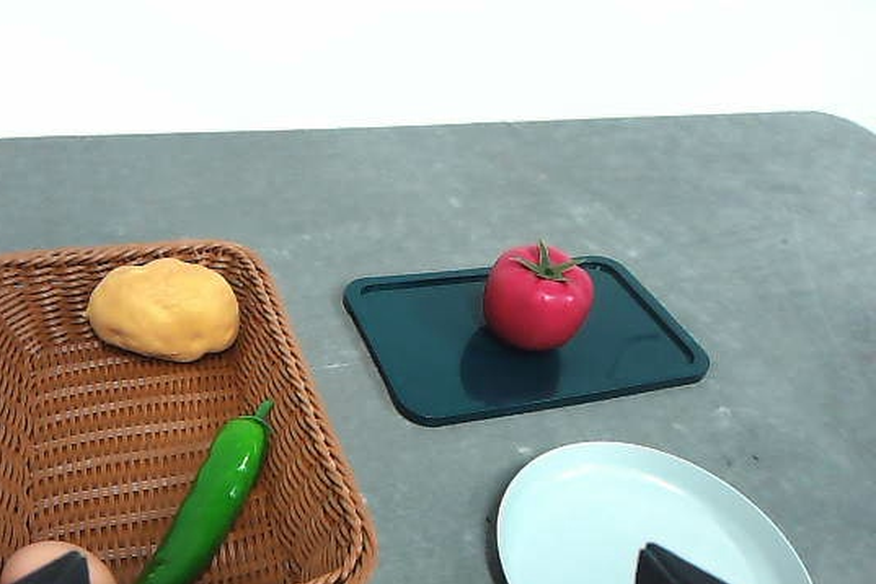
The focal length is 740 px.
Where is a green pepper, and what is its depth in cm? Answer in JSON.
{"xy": [201, 516], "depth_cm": 38.5}
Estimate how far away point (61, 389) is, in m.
0.474
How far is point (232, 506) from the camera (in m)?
0.399
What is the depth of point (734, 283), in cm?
70.1
